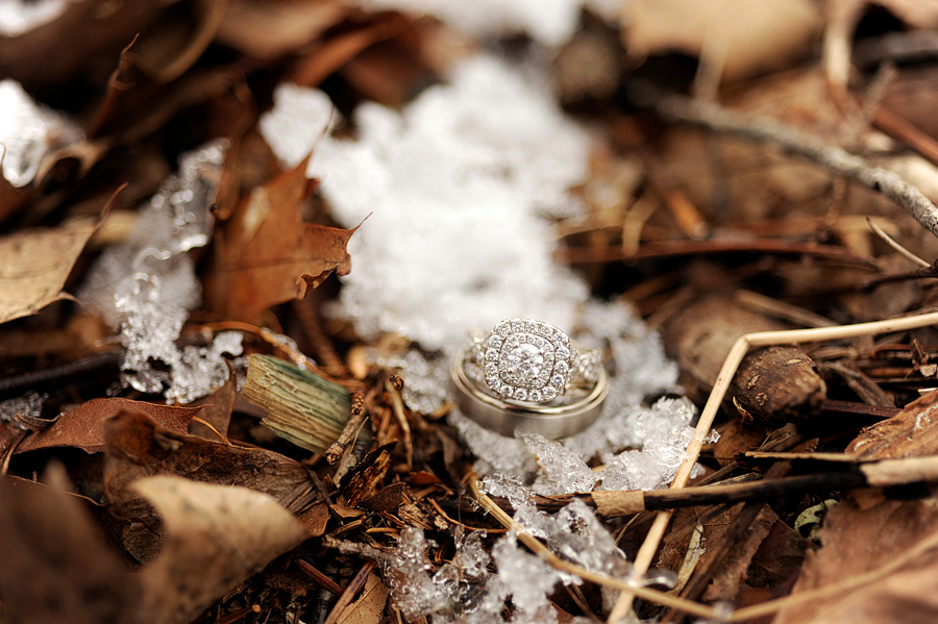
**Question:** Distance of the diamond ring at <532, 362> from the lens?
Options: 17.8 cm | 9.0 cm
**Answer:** 9.0 cm

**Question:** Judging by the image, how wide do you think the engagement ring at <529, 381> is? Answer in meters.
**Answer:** 0.022 m

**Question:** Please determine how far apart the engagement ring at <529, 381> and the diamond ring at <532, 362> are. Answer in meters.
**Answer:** 0.003 m

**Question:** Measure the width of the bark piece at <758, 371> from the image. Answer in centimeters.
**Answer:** 1.4 cm

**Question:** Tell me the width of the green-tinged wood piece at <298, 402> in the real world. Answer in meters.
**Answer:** 0.009 m

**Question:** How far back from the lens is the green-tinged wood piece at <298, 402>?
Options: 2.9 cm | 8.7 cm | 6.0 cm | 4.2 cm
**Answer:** 8.7 cm

